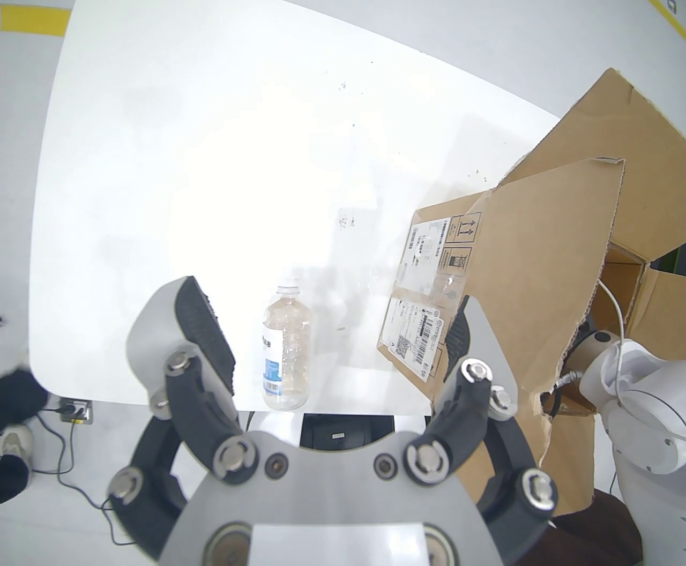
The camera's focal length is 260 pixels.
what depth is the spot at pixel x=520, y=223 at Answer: Approximately 20.2 centimeters
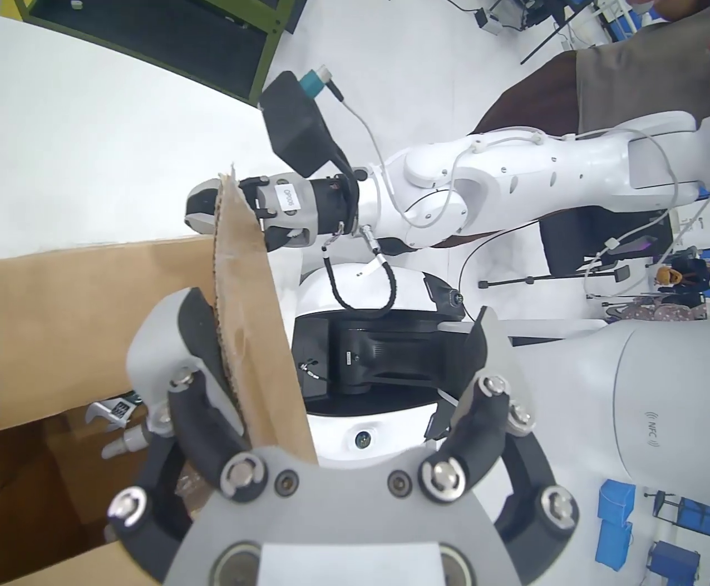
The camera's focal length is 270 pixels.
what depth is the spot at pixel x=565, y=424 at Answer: Approximately 35.8 centimeters
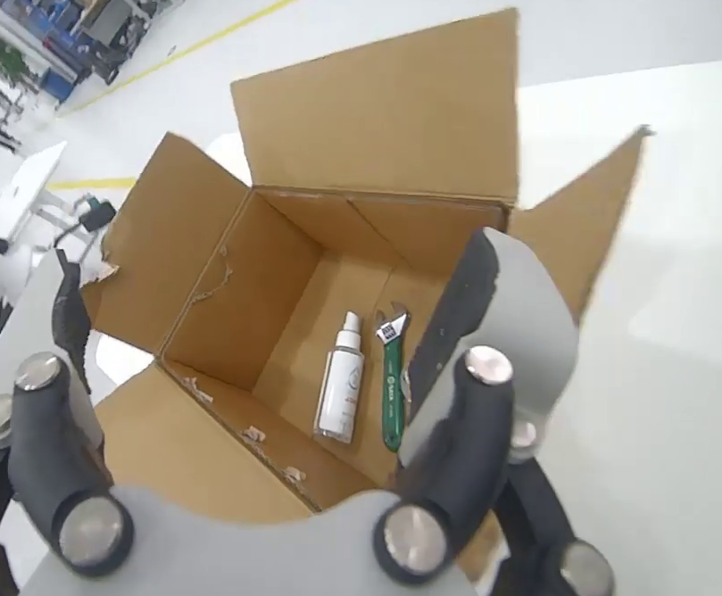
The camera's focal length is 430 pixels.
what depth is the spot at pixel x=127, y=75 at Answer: Approximately 374.5 centimeters
